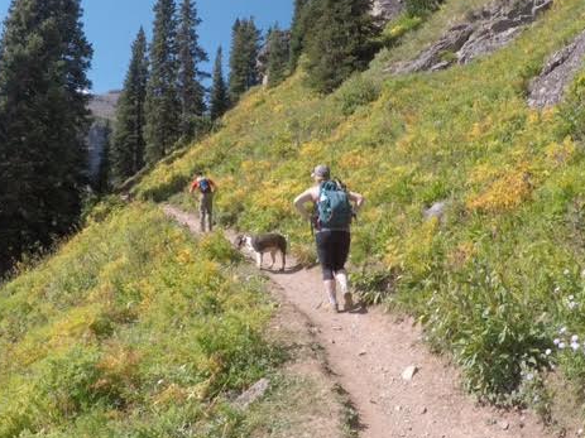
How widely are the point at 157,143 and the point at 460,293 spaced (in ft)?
156

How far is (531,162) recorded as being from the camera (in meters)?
10.8

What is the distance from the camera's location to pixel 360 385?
22.9ft

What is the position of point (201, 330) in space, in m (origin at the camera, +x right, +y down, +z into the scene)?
(-1.20, 1.47, 7.75)

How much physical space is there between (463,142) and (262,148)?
1199 cm

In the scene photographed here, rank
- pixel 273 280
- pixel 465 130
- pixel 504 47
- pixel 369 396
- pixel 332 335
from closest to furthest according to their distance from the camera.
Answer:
pixel 369 396, pixel 332 335, pixel 273 280, pixel 465 130, pixel 504 47

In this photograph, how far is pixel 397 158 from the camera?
49.7 ft

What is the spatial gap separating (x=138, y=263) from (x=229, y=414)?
296 inches

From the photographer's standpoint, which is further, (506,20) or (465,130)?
(506,20)

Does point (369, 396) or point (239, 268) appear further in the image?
point (239, 268)

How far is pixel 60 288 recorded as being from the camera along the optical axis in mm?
14621

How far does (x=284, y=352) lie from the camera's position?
7.60m

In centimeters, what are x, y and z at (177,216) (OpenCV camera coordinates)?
(-404, -9, 2059)

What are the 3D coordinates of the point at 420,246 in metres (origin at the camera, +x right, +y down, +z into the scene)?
(1.89, 0.42, 9.01)

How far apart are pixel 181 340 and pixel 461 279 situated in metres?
3.81

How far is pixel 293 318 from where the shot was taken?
891cm

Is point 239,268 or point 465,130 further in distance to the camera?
point 465,130

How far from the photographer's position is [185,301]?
31.8ft

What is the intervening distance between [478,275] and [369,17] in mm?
29410

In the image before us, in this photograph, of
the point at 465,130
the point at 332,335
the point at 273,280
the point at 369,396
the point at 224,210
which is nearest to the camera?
the point at 369,396

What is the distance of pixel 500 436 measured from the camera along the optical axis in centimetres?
545

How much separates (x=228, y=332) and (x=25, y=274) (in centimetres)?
1401

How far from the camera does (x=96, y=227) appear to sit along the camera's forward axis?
2063 cm
